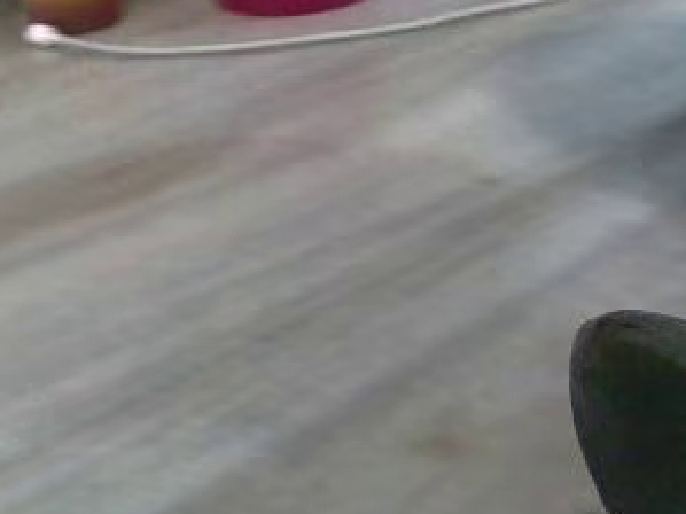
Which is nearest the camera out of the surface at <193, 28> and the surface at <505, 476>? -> the surface at <505, 476>
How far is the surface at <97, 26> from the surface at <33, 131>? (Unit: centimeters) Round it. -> around 12 cm
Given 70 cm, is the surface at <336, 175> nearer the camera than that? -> yes
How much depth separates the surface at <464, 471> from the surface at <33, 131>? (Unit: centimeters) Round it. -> around 16 cm
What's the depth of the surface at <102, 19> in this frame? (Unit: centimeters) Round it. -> around 45 cm
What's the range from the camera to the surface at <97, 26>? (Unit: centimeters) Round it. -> around 45 cm
